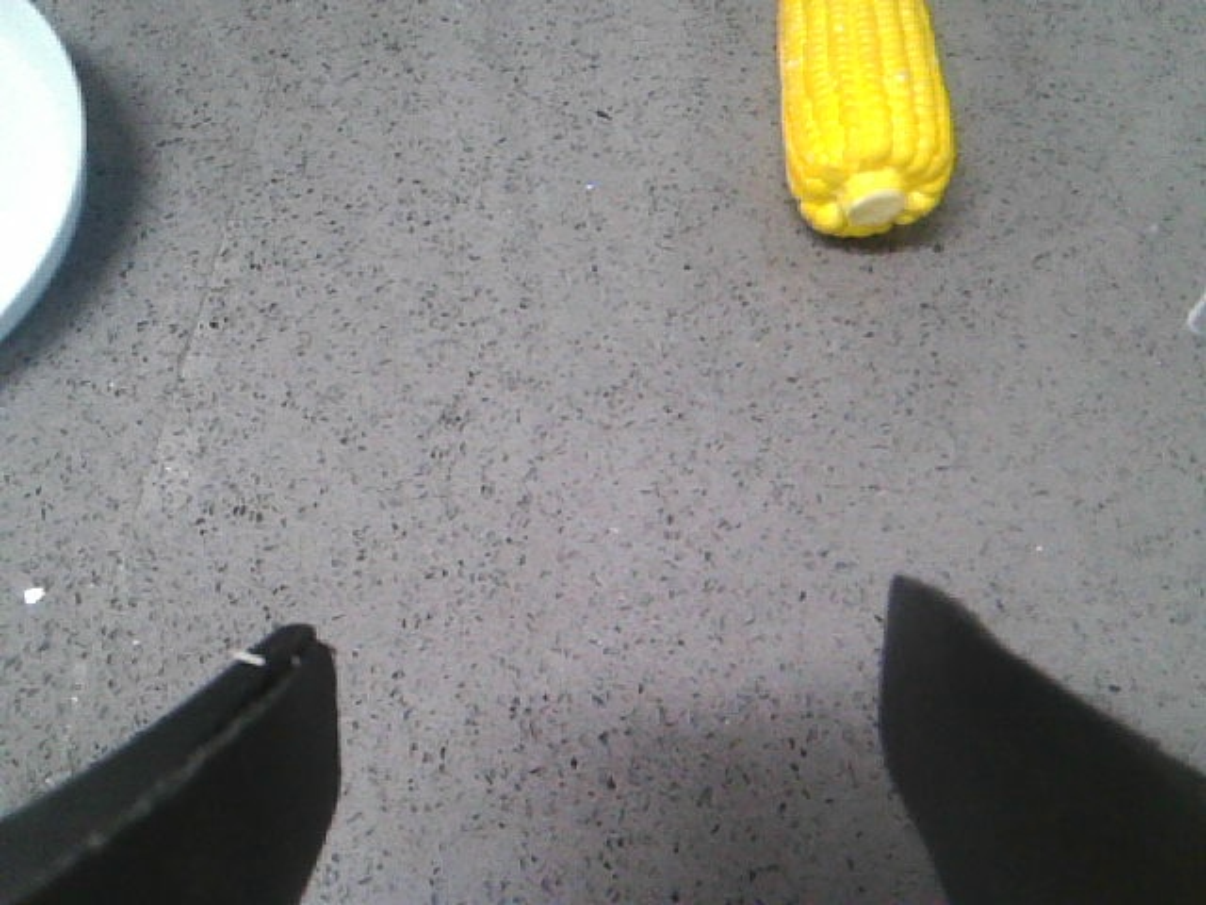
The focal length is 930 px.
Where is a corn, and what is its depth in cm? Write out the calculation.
Location: (869, 136)
Edges: (782, 120), (948, 111)
Size in pixels = sqrt((948 - 782)^2 + (120 - 111)^2) = 166 px
Actual size: about 4.9 cm
Distance from the camera = focal length * actual size / size in pixels = 930 * 4.9 / 166 = 27.5 cm
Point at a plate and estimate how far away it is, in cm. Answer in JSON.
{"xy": [40, 89], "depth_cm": 33.1}
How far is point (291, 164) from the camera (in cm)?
32.4
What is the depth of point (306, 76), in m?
0.345
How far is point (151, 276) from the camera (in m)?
0.300
